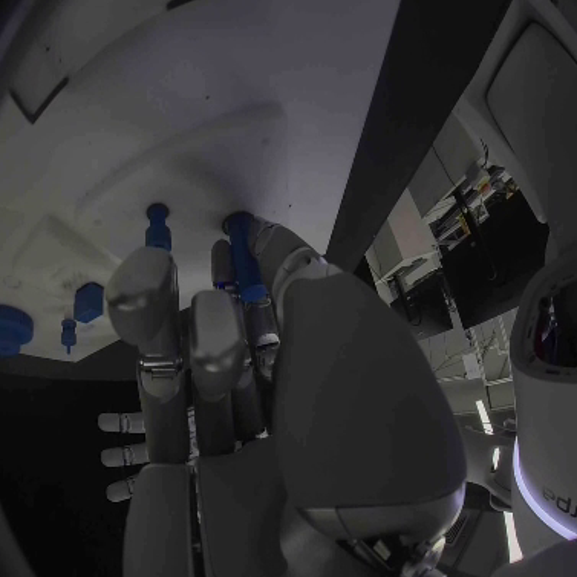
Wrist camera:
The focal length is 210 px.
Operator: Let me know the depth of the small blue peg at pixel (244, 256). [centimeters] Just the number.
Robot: 12.2
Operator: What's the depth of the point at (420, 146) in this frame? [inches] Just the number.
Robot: 5.1
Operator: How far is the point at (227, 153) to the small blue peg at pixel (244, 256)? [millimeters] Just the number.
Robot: 49
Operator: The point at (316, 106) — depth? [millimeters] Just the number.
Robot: 88
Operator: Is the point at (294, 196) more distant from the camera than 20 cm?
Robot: Nope.
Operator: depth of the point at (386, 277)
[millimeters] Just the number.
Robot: 1390
